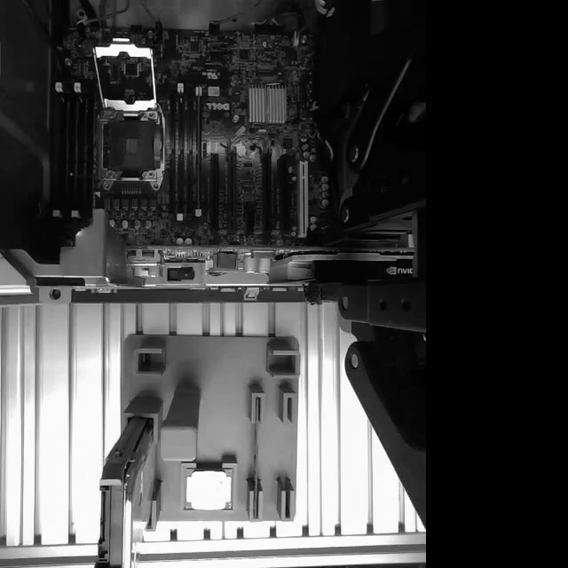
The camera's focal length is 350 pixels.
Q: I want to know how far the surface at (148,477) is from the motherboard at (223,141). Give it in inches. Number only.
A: 14.7
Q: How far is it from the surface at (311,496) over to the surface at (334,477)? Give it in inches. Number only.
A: 1.4
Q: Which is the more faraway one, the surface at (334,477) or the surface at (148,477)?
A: surface at (334,477)
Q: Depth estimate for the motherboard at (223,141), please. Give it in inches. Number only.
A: 15.9
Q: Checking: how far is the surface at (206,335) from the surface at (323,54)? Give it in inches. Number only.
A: 13.5
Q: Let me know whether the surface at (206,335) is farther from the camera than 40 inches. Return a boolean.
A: False
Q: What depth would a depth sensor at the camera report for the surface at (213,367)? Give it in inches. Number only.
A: 16.3
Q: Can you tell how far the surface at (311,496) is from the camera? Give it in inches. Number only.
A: 16.6
